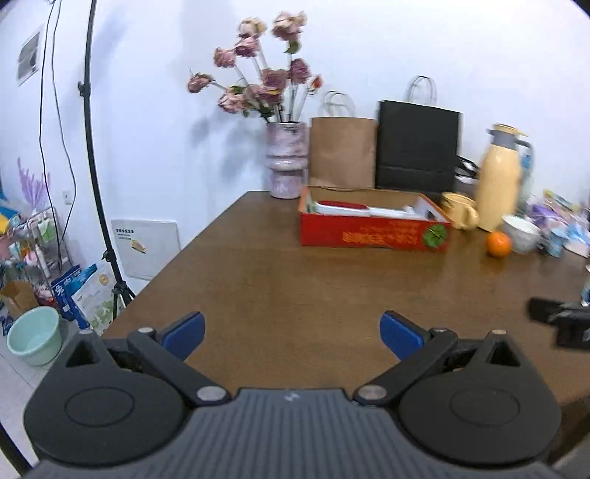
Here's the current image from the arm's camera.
what is distance of point x=245, y=246 to the camera
A) 87.3cm
B) 36.2cm
C) 56.2cm
D) 135.6cm
-> C
How do the white bowl at x=521, y=233 and the yellow mug at x=461, y=216 compare, which is closer to the camera?
A) the white bowl
B) the yellow mug
-> A
Estimate the distance between the camera and the brown wooden table at x=295, y=287.
A) 66.8cm
B) 43.1cm
C) 27.8cm
D) 103.6cm
-> B
Looking at this photo, what's the depth of the red cardboard box at x=372, y=232?
A) 28.6cm
B) 53.4cm
-> B
What distance is point x=120, y=280 from the camera at?
A) 143.4cm
B) 85.7cm
-> B
Determine whether point x=256, y=132 is located at a distance greater than 40cm from the camera.
A) Yes
B) No
-> A
